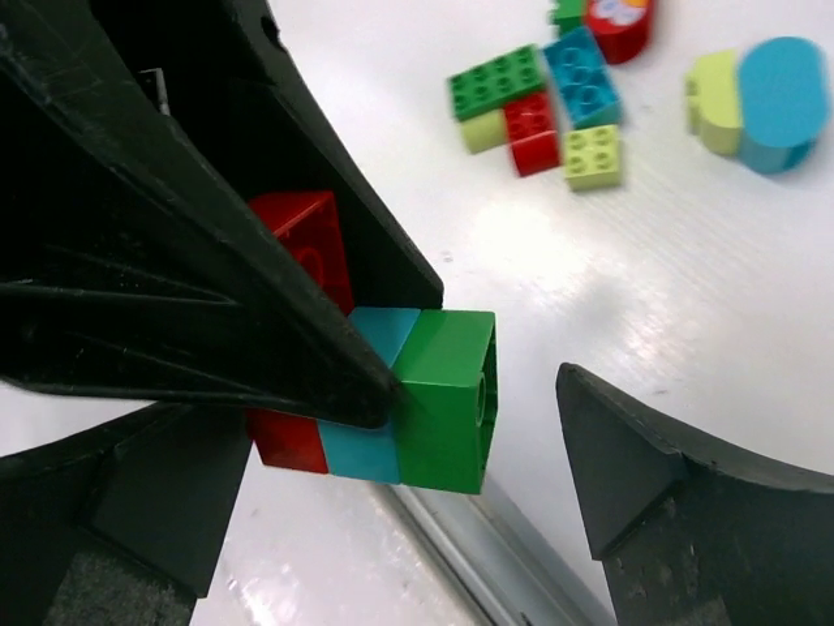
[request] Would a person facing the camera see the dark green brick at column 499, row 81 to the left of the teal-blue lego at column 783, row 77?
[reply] no
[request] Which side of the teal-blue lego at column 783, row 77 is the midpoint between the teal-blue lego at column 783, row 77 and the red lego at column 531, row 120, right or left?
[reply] left
